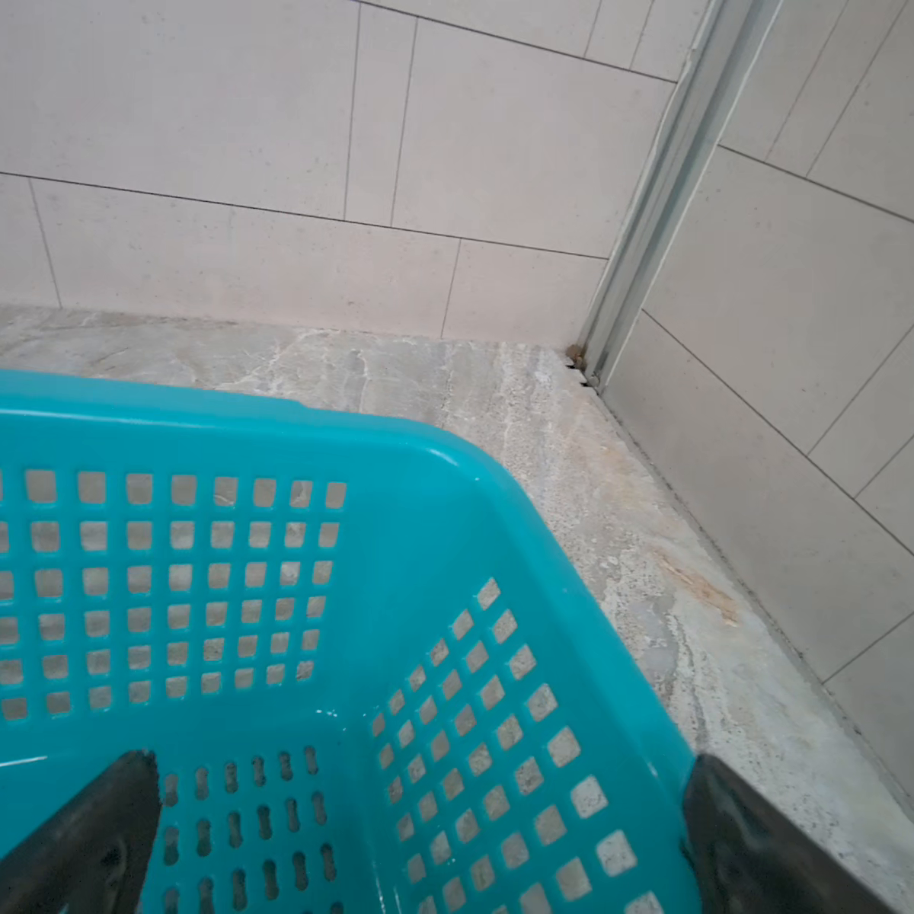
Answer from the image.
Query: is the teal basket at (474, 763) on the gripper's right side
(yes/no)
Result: Yes.
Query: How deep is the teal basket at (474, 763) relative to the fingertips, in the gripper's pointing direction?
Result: 6.2 cm.
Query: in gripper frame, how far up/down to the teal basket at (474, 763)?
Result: 8.6 cm down.
